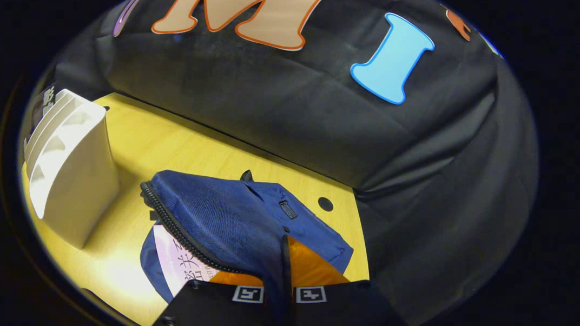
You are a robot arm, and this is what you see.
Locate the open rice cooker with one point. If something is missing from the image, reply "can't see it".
can't see it
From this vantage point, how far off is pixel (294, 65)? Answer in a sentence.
In this image, the depth of pixel (294, 65) is roughly 31.7 centimetres.
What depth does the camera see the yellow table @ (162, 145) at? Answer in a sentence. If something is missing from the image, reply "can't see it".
The estimated depth of the yellow table @ (162, 145) from the camera is 36.1 centimetres.
